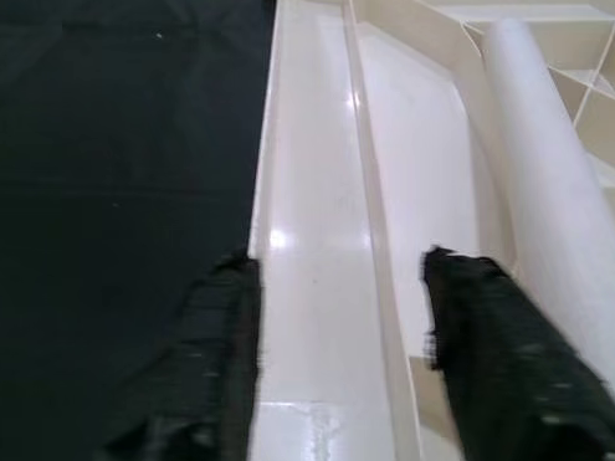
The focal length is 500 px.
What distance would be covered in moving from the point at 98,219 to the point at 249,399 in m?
0.220

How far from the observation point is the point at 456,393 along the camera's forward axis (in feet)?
0.277

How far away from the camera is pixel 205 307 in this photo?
0.247 ft

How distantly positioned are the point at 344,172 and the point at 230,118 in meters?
0.114

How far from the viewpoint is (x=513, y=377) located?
66 mm

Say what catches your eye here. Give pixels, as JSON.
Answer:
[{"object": "loose white leg", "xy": [557, 244]}]

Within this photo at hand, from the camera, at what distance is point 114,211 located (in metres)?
0.273

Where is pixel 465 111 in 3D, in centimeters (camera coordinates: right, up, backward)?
(9.2, 7.0, -29.1)

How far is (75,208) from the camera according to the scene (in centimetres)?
27.6

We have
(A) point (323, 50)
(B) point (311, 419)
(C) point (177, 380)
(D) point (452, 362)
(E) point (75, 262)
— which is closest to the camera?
(C) point (177, 380)

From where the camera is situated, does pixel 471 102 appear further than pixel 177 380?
Yes

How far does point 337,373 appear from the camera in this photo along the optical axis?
183mm

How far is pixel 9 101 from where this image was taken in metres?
0.365

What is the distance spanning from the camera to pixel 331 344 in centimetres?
19.1

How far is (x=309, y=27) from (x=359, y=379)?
291 millimetres

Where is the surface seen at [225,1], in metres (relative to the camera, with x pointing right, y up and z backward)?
(-0.084, 0.234, -0.505)

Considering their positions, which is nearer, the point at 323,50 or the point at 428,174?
the point at 428,174

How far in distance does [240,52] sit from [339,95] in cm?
14.2
